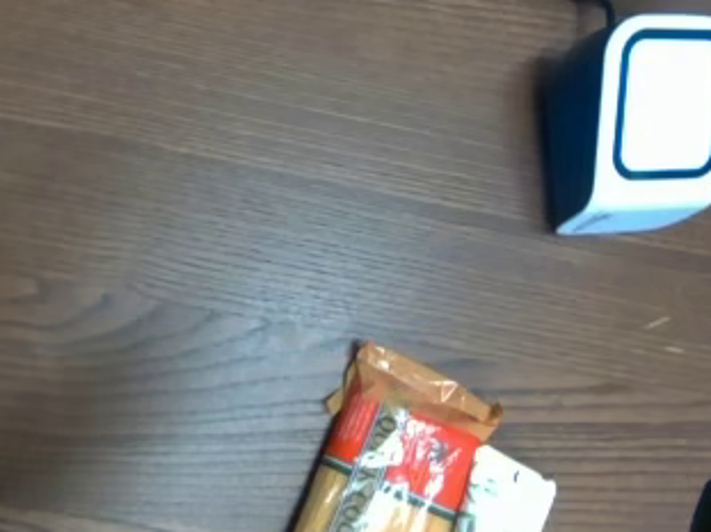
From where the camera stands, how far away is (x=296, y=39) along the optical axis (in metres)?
0.466

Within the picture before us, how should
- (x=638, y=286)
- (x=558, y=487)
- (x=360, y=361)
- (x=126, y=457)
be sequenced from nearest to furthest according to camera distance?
(x=126, y=457) < (x=360, y=361) < (x=558, y=487) < (x=638, y=286)

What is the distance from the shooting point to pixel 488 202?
492 millimetres

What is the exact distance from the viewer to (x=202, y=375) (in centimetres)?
42.5

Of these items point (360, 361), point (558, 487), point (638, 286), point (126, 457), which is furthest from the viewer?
point (638, 286)

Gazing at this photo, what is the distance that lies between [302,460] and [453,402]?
9.4 cm

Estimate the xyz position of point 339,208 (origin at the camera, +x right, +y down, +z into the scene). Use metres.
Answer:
(-0.011, -0.035, 0.461)

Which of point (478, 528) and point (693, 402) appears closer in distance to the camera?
point (478, 528)

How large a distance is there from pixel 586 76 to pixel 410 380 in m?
0.210

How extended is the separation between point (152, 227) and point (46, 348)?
90mm

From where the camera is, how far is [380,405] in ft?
1.409

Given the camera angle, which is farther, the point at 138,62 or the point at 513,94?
the point at 513,94

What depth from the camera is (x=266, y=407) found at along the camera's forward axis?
1.422 ft

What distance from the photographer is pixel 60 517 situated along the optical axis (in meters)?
0.393

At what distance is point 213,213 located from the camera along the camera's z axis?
43.8cm

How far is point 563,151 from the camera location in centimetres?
48.3

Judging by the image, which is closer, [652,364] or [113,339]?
[113,339]

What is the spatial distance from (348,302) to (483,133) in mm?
147

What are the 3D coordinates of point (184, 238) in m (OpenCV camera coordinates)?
(-0.102, -0.016, 0.430)

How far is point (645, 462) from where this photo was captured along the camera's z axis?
0.504 meters

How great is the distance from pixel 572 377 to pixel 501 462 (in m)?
0.084

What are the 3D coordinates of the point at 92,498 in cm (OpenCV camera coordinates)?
(-14.6, 12.9, 39.9)

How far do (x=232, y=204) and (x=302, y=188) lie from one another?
0.045 meters
